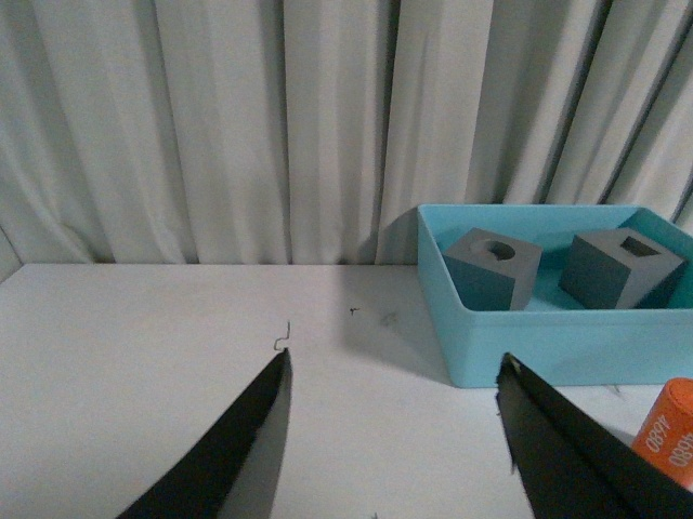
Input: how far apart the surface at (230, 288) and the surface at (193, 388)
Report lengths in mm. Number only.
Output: 177
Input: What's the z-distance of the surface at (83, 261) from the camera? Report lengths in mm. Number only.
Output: 631
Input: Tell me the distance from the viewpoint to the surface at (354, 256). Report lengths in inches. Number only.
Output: 25.0
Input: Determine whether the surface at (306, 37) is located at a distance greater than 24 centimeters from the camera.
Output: yes
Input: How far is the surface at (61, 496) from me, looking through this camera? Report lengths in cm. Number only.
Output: 34.3
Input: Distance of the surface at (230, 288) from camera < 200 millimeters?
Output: no
